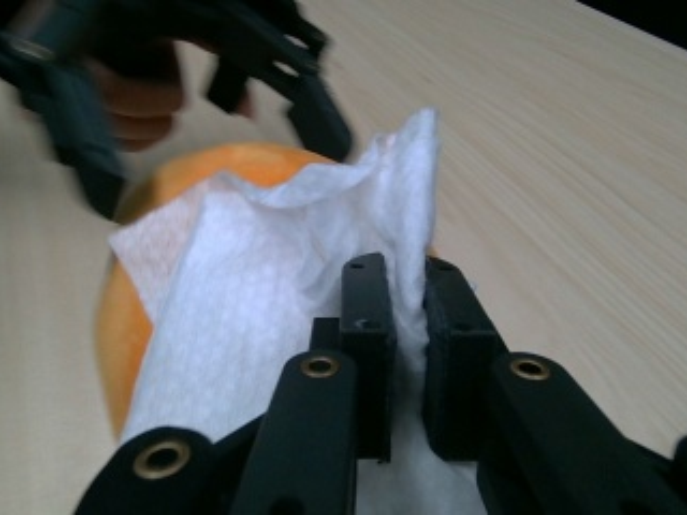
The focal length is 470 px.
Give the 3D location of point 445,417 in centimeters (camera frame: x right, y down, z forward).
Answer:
(1.7, 2.6, 7.6)

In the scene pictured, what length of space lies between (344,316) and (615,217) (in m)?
0.267

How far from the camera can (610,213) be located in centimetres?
28.6

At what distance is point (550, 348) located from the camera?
0.221 m

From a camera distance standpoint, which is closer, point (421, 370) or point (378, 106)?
point (421, 370)

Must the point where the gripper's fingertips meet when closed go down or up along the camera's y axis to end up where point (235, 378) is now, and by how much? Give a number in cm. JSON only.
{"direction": "down", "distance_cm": 1.9}

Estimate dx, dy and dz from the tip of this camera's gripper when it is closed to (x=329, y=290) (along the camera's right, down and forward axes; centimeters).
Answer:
(-1.4, 0.1, -0.1)

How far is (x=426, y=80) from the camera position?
1.304 feet

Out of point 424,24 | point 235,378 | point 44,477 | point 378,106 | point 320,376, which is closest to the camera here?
point 320,376

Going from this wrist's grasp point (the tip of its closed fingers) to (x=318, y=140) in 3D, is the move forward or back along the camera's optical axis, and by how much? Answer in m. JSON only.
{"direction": "forward", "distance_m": 0.080}

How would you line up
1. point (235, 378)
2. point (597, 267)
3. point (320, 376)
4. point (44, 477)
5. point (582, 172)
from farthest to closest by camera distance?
point (582, 172), point (597, 267), point (44, 477), point (235, 378), point (320, 376)

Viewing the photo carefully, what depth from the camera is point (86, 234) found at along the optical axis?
273mm

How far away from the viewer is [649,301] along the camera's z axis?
0.788 feet

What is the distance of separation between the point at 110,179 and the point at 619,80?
16.94 inches

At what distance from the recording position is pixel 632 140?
1.114ft

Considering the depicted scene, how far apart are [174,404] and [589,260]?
239 mm

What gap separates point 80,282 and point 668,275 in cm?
31.9

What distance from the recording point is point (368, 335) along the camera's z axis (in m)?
0.073

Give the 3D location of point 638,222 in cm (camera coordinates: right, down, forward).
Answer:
(18.0, -2.2, 28.0)

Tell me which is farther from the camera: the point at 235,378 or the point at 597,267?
the point at 597,267

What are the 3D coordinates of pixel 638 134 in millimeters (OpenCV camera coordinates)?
(222, -93, 345)

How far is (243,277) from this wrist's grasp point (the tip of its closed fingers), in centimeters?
3.6

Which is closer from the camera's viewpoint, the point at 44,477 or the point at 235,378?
the point at 235,378

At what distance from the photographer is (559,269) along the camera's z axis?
0.255 m

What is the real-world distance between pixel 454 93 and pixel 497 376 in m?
0.358

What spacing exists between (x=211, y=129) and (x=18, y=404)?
21.9 cm

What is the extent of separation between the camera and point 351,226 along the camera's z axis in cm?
12.1
